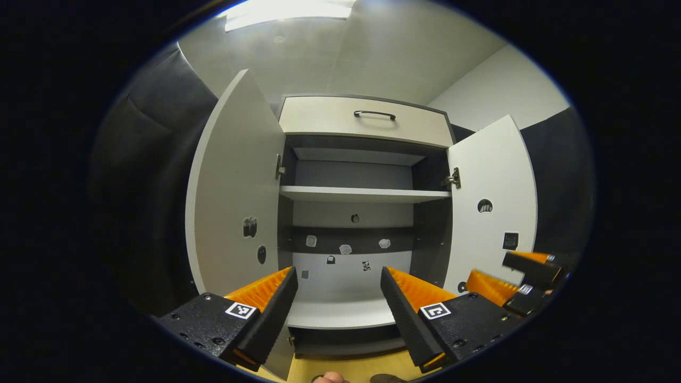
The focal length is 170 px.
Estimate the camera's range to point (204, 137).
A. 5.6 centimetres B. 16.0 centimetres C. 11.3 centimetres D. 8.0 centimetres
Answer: C.
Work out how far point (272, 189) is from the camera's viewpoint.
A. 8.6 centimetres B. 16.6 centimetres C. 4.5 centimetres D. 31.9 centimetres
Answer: D.
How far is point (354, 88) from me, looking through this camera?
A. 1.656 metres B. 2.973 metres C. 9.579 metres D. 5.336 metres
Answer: A.
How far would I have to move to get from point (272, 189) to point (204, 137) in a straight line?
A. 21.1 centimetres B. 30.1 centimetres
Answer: A.
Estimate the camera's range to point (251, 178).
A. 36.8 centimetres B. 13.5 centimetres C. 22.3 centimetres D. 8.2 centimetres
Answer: C.
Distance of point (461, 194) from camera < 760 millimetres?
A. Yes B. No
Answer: A.
